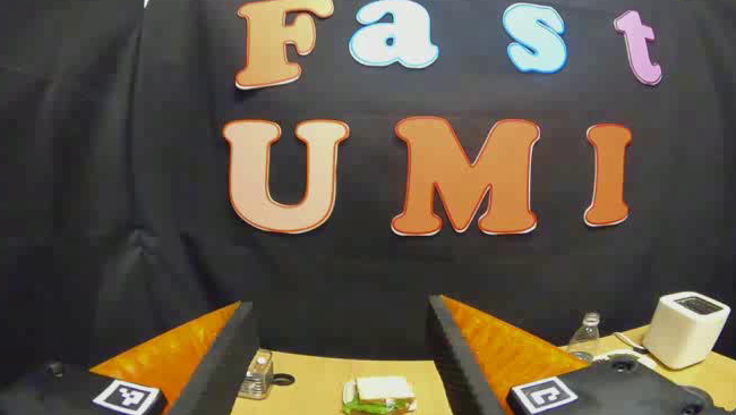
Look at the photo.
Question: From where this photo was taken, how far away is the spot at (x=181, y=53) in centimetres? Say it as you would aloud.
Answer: ninety-one centimetres

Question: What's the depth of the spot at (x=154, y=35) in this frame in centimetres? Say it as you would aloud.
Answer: eighty-seven centimetres

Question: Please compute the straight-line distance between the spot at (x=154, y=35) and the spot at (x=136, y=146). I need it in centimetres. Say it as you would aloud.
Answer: forty-two centimetres

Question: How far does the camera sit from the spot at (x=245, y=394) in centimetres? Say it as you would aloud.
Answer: sixty-one centimetres

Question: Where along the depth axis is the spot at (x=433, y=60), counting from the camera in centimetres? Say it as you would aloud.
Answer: eighty-eight centimetres

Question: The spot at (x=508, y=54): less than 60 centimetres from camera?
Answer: nope

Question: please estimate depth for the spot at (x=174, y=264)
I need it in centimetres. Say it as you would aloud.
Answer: ninety-three centimetres

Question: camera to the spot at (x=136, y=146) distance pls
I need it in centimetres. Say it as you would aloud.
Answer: eighty-five centimetres

